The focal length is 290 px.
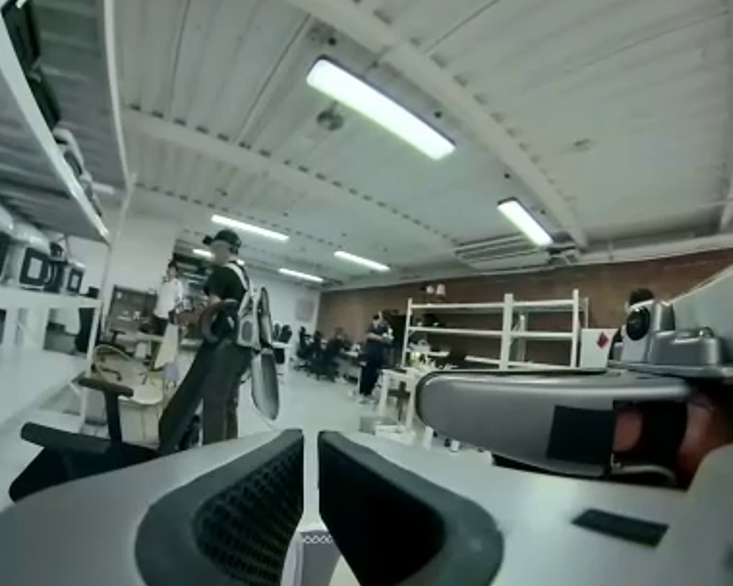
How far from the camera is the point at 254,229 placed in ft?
13.383

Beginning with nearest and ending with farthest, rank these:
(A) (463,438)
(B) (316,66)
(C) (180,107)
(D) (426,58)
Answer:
(A) (463,438)
(B) (316,66)
(D) (426,58)
(C) (180,107)

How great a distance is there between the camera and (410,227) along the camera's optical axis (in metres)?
4.275

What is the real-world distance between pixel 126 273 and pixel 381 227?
4.525m

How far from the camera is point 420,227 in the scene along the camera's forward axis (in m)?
4.357

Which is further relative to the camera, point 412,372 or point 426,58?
point 412,372

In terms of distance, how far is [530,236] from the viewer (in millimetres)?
3337

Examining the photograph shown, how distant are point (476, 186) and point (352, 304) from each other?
9.951ft

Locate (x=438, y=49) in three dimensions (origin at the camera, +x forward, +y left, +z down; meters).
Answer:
(1.565, -0.522, -1.539)

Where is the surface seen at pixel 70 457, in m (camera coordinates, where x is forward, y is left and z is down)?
(0.451, 0.728, 0.439)

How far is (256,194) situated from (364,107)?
100.00 inches

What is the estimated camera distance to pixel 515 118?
2.089 metres

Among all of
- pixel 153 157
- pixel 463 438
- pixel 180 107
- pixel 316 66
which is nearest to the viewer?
pixel 463 438

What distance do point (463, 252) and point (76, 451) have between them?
4.942 m

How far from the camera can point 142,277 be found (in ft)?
14.007

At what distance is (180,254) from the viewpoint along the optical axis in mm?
4796

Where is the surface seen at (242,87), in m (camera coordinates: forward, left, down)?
(1.916, 0.933, -1.676)

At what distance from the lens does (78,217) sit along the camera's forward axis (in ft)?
3.128

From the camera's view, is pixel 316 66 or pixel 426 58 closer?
pixel 316 66

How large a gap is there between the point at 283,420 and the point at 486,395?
11.057ft

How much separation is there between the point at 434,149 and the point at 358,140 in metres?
0.859

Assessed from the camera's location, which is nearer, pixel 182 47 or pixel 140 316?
pixel 182 47

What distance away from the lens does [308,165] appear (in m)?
3.062
